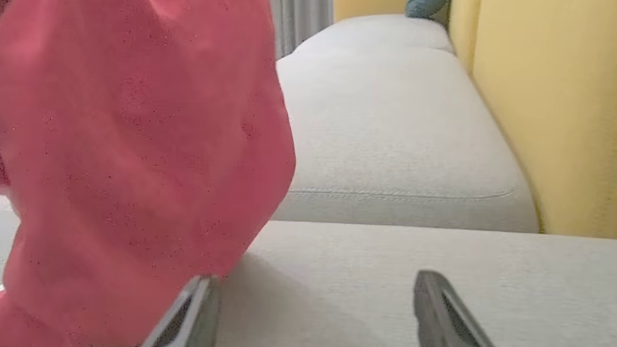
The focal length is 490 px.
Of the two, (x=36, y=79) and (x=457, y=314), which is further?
(x=36, y=79)

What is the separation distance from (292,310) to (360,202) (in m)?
0.31

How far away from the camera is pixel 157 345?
8.6 centimetres

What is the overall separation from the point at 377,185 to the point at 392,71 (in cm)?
57.3

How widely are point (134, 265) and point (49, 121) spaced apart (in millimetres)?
73

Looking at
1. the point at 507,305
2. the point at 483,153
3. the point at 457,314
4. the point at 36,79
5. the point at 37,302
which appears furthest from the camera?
the point at 483,153

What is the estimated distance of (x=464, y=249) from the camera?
0.37 meters

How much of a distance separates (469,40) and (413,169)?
114.8cm

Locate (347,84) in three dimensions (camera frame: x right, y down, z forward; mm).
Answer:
(76, -172, 988)

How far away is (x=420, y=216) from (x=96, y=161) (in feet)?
1.45

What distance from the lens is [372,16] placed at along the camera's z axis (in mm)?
2637

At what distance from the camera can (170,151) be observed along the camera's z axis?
216mm

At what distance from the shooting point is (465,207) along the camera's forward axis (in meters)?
0.57

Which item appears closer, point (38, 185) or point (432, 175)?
point (38, 185)

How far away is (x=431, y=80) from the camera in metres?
1.05

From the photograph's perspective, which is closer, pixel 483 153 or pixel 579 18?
pixel 579 18

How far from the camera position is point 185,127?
215 millimetres

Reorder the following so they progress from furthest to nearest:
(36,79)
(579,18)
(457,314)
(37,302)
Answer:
1. (579,18)
2. (37,302)
3. (36,79)
4. (457,314)

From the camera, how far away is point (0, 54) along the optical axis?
172 millimetres

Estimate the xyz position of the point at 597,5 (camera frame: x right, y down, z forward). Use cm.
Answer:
(29.6, -17.1, 52.1)

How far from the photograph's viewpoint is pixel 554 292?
30.1cm

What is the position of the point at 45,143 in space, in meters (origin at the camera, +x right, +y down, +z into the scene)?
(-0.095, -0.011, 0.179)

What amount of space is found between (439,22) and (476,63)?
3.410ft
